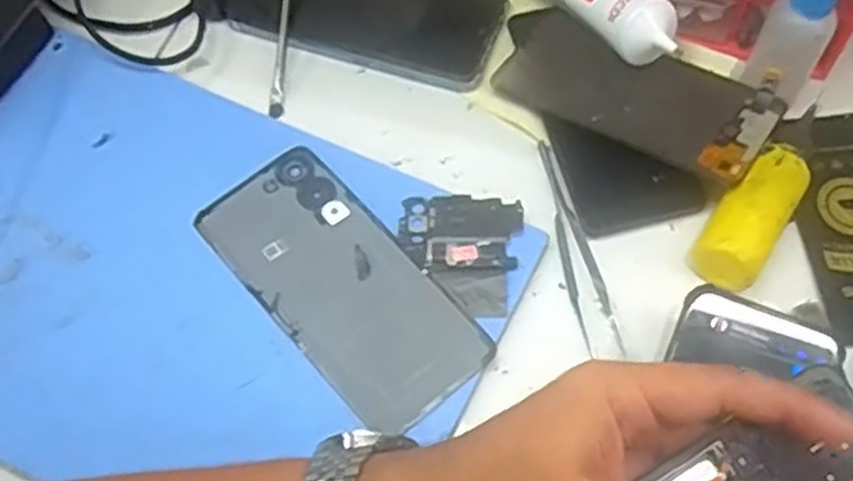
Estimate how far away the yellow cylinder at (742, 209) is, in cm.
43.6
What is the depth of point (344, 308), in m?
0.419
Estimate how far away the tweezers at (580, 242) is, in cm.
44.1
